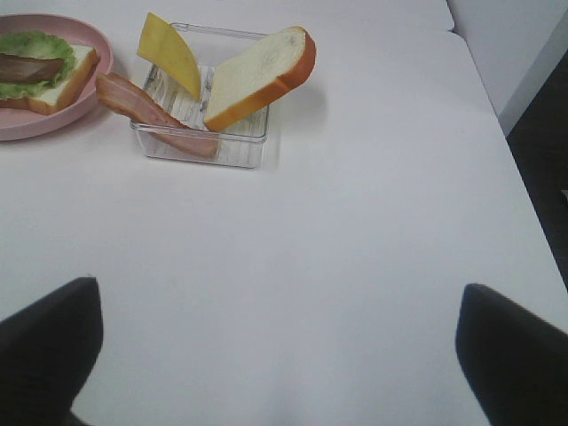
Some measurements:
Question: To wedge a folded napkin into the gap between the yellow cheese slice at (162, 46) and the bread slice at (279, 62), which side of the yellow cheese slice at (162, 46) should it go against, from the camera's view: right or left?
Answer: right

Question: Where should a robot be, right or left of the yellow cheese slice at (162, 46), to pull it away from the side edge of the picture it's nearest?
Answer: right

